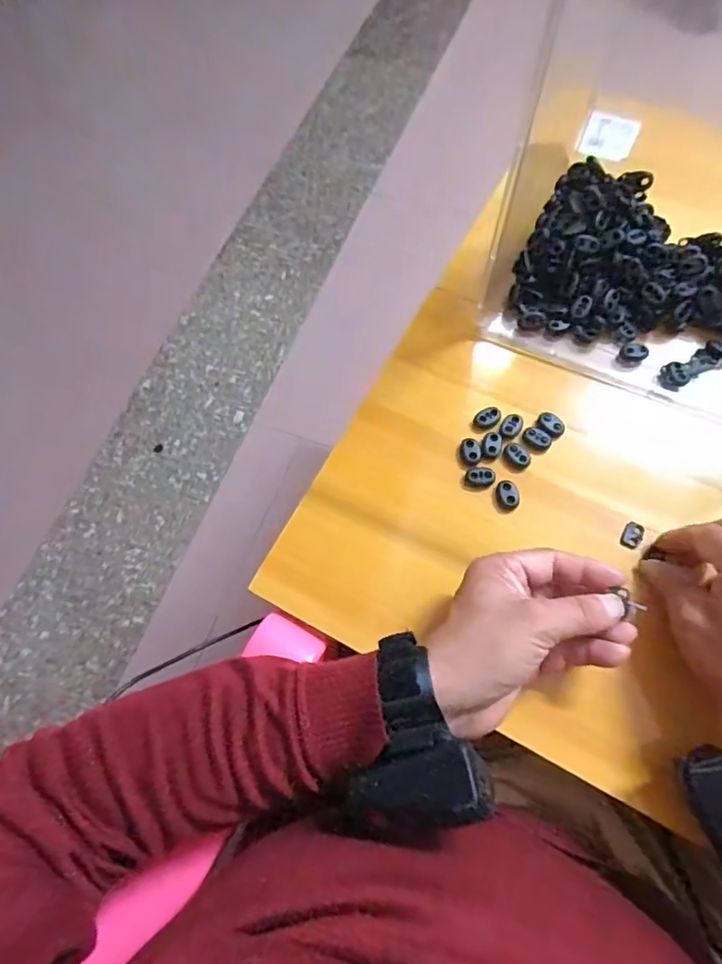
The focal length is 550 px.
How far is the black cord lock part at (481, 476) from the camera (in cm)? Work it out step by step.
Edge pixels: (463, 478), (495, 478)
True size ≈ 2.4 cm
Size in pixels = 495 − 463 = 32 px
Distance from the camera = focal length × true size ÷ size in pixels = 550 × 2.4 ÷ 32 = 41.2 cm
